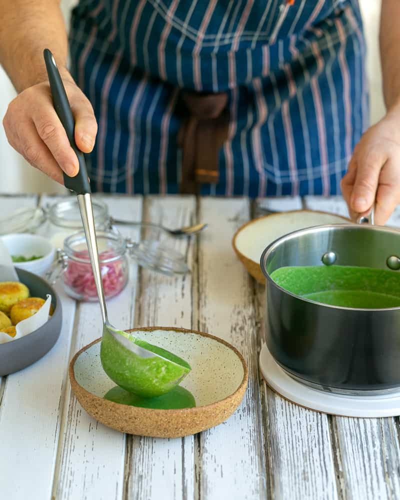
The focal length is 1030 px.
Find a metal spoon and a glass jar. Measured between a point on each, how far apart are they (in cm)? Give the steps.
Metal spoon: pixel (116, 341), depth ≈ 92.9 cm
Glass jar: pixel (110, 263), depth ≈ 110.5 cm
Offset in the image plane ≈ 7.2 cm
Depth offset = 110.5 - 92.9 = 17.6 cm
Total distance = √(offset in the image plane² + depth offset²) = √(7.2² + 17.6²) = 19.0 cm
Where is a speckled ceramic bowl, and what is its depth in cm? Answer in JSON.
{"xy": [201, 382], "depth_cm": 95.6}
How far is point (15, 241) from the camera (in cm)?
119.3
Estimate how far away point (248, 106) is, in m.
1.39
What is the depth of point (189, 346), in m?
0.99
